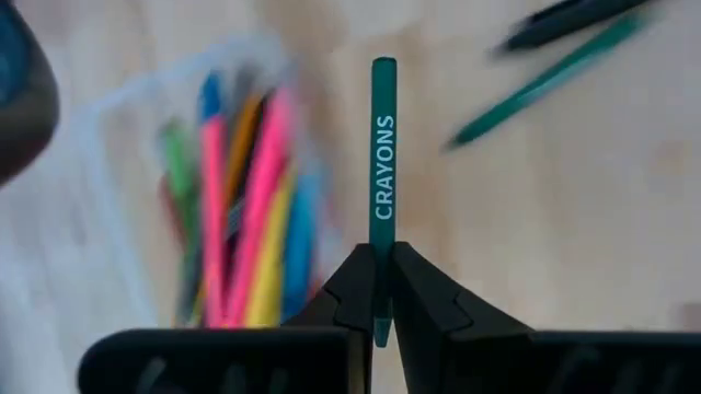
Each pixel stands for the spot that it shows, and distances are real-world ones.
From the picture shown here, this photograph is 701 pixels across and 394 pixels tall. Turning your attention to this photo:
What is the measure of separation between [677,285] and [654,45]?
10.1 centimetres

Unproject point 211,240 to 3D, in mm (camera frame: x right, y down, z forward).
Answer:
(-71, 20, 178)

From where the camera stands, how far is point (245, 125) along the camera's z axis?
18.3 cm

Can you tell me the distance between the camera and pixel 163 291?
0.779 ft

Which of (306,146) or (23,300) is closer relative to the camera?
(306,146)

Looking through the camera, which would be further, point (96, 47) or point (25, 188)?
point (25, 188)

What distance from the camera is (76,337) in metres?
0.270

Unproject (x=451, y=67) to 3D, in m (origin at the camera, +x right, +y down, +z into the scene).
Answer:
(0.046, -0.062, 0.165)

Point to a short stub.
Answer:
[380,335]

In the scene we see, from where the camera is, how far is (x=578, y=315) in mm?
164

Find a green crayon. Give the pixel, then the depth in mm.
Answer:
(381, 174), 97 mm

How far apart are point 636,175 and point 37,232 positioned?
0.381 m

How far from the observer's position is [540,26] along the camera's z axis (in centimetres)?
14.9

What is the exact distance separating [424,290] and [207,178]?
5.48 inches

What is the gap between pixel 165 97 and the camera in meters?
0.215

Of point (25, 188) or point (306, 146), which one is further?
point (25, 188)

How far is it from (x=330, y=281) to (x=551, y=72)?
0.136 m

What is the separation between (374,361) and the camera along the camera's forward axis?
198 millimetres

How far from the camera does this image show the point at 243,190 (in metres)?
0.181
